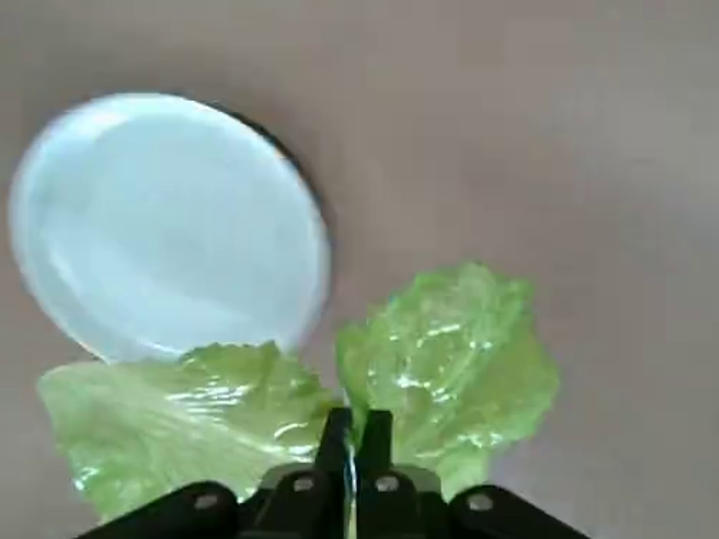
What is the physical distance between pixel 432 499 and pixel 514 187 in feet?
0.86

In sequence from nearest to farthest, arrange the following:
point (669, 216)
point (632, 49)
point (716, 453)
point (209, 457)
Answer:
point (209, 457)
point (632, 49)
point (669, 216)
point (716, 453)

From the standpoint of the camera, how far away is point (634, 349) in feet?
1.24

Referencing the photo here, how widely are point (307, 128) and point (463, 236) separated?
11.8cm

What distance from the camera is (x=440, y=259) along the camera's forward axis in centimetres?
36.0

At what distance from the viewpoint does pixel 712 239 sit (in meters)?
0.34

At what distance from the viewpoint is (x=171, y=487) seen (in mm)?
166

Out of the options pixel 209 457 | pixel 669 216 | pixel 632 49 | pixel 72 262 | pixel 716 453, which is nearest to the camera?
pixel 209 457

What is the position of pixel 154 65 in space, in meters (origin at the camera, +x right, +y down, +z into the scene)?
(-0.116, -0.117, 0.322)

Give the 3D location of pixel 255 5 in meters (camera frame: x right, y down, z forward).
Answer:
(-0.057, -0.145, 0.306)

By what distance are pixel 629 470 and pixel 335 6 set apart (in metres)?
0.39

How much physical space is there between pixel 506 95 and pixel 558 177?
60 millimetres

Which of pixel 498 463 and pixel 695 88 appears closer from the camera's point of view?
pixel 695 88

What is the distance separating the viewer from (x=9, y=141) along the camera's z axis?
34.4cm

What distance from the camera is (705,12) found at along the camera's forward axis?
11.50 inches

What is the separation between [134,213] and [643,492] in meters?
0.42

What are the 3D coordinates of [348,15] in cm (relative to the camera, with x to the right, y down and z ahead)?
(-0.6, -14.1, 30.5)

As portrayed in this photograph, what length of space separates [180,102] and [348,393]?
22.0cm

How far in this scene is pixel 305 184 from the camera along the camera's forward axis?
0.34m

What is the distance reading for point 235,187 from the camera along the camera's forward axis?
335 mm

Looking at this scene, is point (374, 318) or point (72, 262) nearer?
point (374, 318)

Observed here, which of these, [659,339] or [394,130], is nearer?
[394,130]

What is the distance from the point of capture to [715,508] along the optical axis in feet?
1.42
